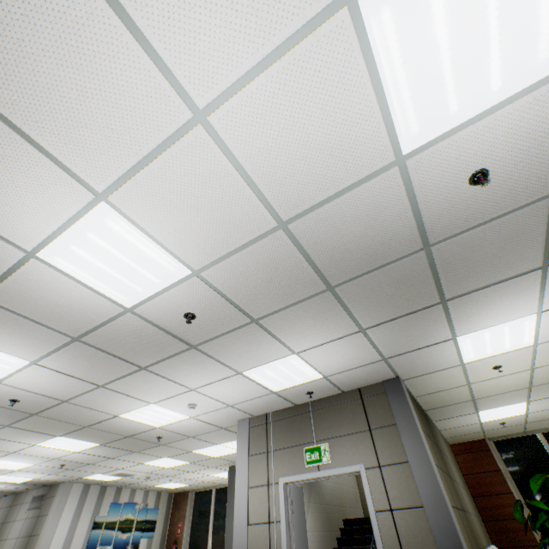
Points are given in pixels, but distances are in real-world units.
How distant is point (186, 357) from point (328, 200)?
9.63 ft

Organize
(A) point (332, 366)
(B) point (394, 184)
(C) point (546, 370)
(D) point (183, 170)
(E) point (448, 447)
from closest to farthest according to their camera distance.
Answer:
1. (D) point (183, 170)
2. (B) point (394, 184)
3. (A) point (332, 366)
4. (C) point (546, 370)
5. (E) point (448, 447)

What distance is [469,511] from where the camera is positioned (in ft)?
18.4

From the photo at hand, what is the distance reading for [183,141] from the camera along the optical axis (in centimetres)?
182

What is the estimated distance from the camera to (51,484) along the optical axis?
9875 mm

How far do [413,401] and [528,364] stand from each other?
1.96 m

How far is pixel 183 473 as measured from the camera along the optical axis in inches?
381

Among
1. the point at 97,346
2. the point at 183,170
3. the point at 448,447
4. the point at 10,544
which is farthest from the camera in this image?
the point at 10,544

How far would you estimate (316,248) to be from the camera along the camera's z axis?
8.35 ft

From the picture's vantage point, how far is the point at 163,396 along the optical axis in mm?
4801

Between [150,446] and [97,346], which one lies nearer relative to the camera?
[97,346]

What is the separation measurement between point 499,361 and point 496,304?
183cm

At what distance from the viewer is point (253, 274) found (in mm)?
2744

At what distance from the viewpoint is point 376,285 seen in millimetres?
2959

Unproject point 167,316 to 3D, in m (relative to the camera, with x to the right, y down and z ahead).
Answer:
(-1.24, 0.49, 3.18)

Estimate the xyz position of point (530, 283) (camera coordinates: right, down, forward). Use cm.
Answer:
(286, 10, 307)

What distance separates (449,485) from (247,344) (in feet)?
13.9

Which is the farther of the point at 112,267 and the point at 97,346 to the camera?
the point at 97,346

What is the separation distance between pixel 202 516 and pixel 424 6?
15956mm

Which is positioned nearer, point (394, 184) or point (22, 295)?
point (394, 184)

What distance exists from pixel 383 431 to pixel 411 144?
4.26 meters

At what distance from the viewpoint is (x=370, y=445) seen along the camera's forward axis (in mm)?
4344

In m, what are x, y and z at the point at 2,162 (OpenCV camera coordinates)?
(-1.84, -0.76, 1.86)
